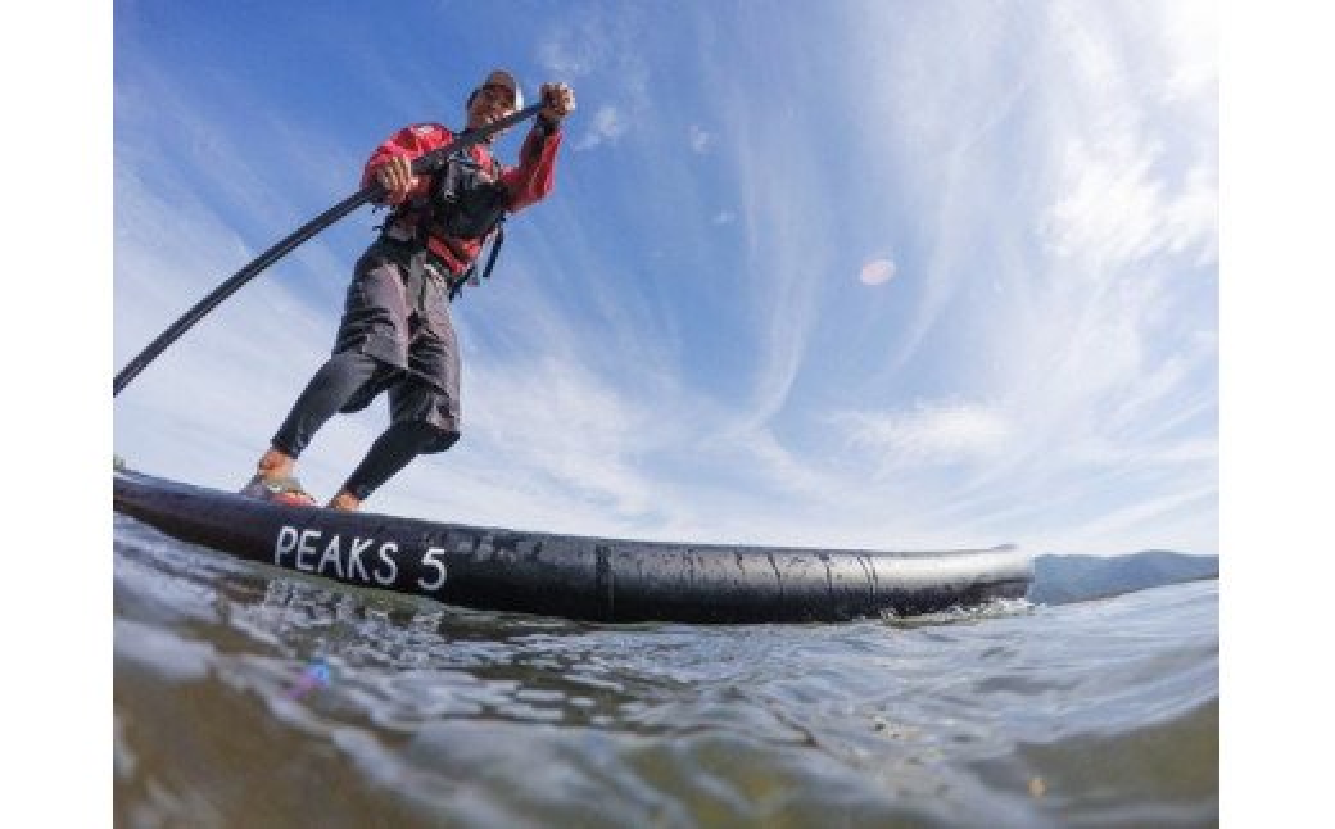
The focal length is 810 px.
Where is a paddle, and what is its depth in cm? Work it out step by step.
Pixel: (306, 234)
Edge pixels: (111, 388), (542, 101)
Size in pixels = sqrt((542 - 111)^2 + (388 - 101)^2) = 518 px
Physical size ≈ 172.3 cm
Depth = focal length * physical size / size in pixels = 810 * 172.3 / 518 = 269.4 cm
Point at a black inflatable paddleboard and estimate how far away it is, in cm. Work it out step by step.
Pixel: (576, 563)
Edge pixels: (121, 509), (1023, 594)
Size in pixels = sqrt((1023 - 121)^2 + (594 - 509)^2) = 906 px
Physical size ≈ 229.0 cm
Depth = focal length * physical size / size in pixels = 810 * 229.0 / 906 = 204.7 cm
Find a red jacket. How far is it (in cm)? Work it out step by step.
Pixel: (512, 178)
Edge pixels: (363, 180), (553, 175)
Size in pixels = sqrt((553 - 363)^2 + (180 - 175)^2) = 190 px
Physical size ≈ 66.9 cm
Depth = focal length * physical size / size in pixels = 810 * 66.9 / 190 = 285.2 cm
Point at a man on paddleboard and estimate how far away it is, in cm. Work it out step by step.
Pixel: (417, 291)
Edge pixels: (314, 501), (514, 80)
Size in pixels = sqrt((514 - 314)^2 + (501 - 80)^2) = 466 px
Physical size ≈ 157.4 cm
Depth = focal length * physical size / size in pixels = 810 * 157.4 / 466 = 273.6 cm
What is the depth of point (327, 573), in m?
1.946
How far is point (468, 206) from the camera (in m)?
2.845
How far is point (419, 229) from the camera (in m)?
2.811
